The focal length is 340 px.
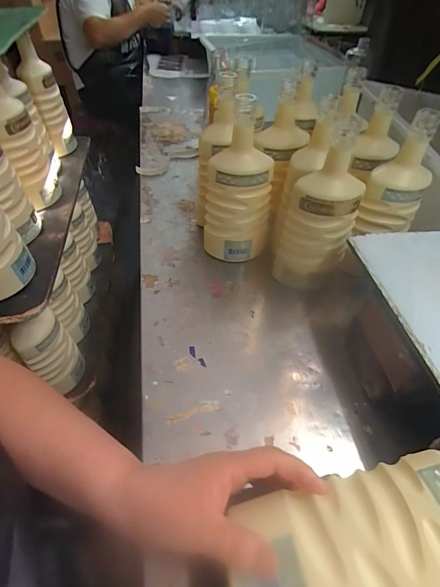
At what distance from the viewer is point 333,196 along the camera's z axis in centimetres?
44.9

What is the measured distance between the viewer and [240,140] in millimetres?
518

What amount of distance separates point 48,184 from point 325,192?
49.6 centimetres

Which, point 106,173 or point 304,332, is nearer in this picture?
point 304,332

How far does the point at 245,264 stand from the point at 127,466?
402mm

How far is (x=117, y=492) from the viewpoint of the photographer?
0.251m

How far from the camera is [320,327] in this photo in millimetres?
516

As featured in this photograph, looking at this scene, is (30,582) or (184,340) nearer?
(30,582)

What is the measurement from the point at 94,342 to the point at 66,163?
1.325 ft

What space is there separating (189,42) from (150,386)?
940 millimetres

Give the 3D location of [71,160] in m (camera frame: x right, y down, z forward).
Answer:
(-0.328, -0.293, 0.746)

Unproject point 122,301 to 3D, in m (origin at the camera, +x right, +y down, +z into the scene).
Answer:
(-0.319, 0.026, 1.110)

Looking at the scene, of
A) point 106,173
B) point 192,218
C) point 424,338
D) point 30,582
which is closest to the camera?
point 30,582

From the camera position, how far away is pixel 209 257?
614mm

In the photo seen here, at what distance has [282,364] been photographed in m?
0.465

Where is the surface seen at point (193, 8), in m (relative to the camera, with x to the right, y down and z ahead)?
(-0.064, -0.676, 0.803)

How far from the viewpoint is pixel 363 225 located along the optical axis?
52.3 centimetres

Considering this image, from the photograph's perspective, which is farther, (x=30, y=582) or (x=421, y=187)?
(x=421, y=187)

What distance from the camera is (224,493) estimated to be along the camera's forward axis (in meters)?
0.250

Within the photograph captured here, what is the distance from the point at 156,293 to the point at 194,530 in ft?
1.187

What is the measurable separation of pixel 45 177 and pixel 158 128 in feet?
1.266

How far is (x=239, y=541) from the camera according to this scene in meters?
0.224

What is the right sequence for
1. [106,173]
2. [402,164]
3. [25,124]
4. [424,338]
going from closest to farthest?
1. [424,338]
2. [402,164]
3. [25,124]
4. [106,173]
